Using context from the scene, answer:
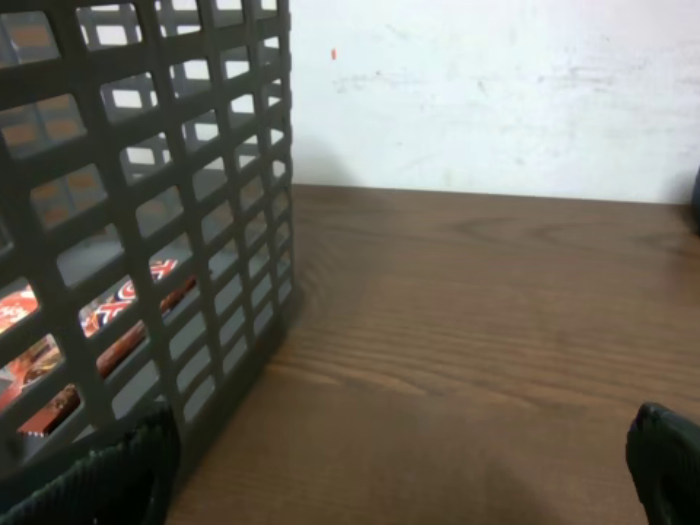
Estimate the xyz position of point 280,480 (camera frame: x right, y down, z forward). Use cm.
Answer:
(-3.9, 12.6, 27.9)

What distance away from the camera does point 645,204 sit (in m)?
0.536

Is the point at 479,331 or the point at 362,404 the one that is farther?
the point at 479,331

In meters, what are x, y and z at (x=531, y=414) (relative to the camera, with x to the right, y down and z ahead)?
(0.118, 0.099, 0.297)

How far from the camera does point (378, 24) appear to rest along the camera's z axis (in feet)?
1.760

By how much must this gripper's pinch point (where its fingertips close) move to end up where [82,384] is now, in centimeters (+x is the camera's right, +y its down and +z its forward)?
(-10.5, 1.0, 8.5)

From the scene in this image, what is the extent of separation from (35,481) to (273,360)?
11.83 inches

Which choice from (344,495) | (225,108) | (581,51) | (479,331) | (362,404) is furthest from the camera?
(581,51)

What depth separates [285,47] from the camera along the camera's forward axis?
0.916 feet

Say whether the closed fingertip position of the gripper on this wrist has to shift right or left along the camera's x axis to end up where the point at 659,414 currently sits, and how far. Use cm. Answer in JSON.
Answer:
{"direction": "right", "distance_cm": 4.9}

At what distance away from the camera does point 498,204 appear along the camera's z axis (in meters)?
0.564

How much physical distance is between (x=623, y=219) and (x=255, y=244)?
1.396 ft

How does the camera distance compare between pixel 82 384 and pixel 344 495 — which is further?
pixel 344 495

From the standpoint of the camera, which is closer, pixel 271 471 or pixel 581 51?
pixel 271 471

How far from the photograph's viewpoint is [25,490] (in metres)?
0.066

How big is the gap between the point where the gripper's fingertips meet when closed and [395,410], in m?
0.229

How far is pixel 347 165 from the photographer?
0.634 metres

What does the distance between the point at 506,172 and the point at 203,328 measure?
1.448ft

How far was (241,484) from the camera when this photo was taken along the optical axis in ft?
0.915

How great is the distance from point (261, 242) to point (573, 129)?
411 millimetres

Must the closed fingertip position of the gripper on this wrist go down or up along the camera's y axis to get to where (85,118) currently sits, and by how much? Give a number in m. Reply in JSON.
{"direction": "up", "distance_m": 0.081}

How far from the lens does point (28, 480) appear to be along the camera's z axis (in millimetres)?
69

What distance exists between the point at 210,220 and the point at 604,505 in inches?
10.36

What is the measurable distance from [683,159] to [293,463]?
530mm

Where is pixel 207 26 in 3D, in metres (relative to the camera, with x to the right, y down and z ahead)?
(-0.061, -0.102, 0.211)

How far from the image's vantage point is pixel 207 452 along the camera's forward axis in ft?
0.985

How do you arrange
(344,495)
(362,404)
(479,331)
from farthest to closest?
(479,331)
(362,404)
(344,495)
